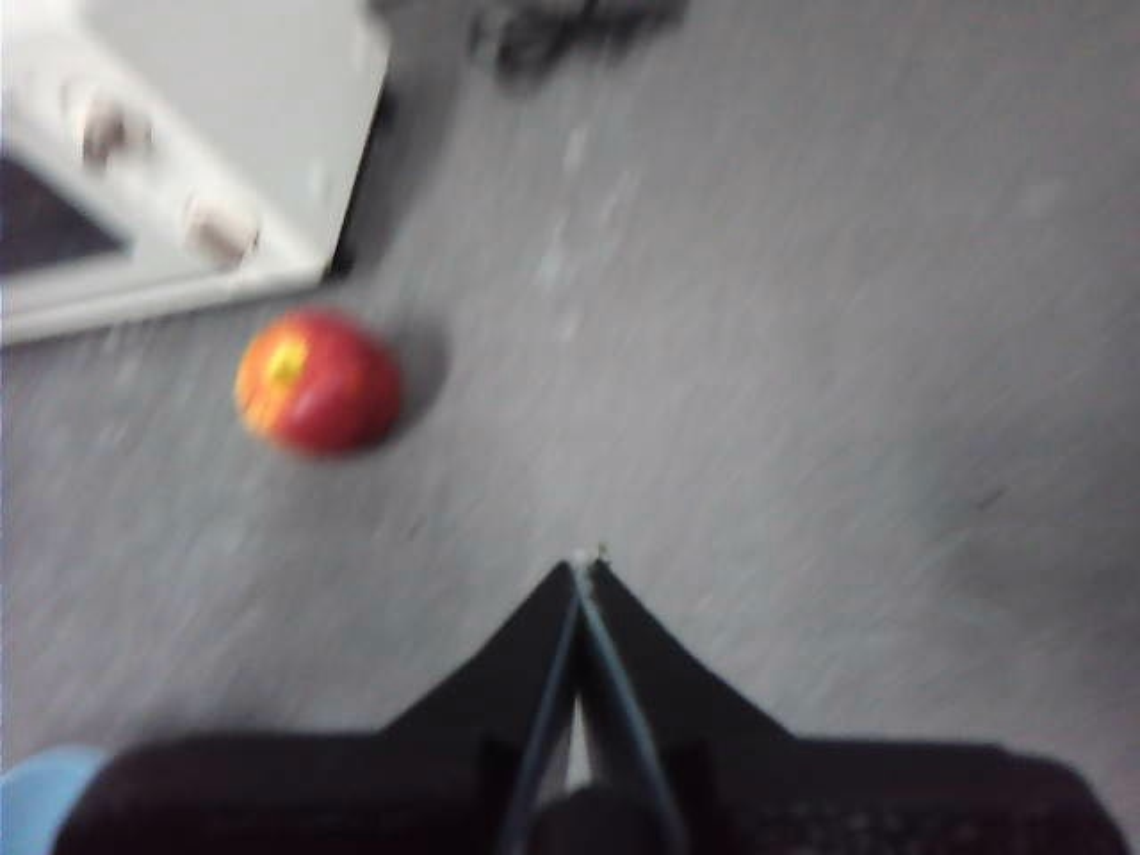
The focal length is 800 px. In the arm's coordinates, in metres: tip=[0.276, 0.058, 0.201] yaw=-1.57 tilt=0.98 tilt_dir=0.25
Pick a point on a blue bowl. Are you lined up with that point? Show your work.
Blue bowl: pixel (41, 795)
Spot straight below the gripper: (762, 771)
Error right in the image ≈ -0.294 m
Error up in the image ≈ -0.003 m
Image right, in the arm's axes = (cos(yaw), sin(yaw)) = (cos(-1.57), sin(-1.57)) = (0.001, -1.000)
Image up, in the arm's axes = (-sin(yaw), cos(yaw)) = (1.000, 0.001)
Move = error right × image right + error up × image up = -0.294 × (0.001, -1.000) + (-0.003) × (1.000, 0.001) = (-0.003, 0.294) m
New position = tip + move = (0.276, 0.058) + (-0.003, 0.294) = (0.273, 0.352) m
Distance to move = √((-0.003)² + 0.294²) = 0.294 m
Lined up (within 0.02 m)? 0.294 ≥ 0.02, so no
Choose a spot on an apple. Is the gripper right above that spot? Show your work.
Apple: pixel (317, 383)
Spot straight below the gripper: (762, 771)
Error right in the image ≈ -0.177 m
Error up in the image ≈ 0.166 m
Image right, in the arm's axes = (cos(yaw), sin(yaw)) = (cos(-1.57), sin(-1.57)) = (0.001, -1.000)
Image up, in the arm's axes = (-sin(yaw), cos(yaw)) = (1.000, 0.001)
Move = error right × image right + error up × image up = -0.177 × (0.001, -1.000) + 0.166 × (1.000, 0.001) = (0.166, 0.177) m
New position = tip + move = (0.276, 0.058) + (0.166, 0.177) = (0.442, 0.235) m
Distance to move = √(0.166² + 0.177²) = 0.243 m
Lined up (within 0.02 m)? 0.243 ≥ 0.02, so no
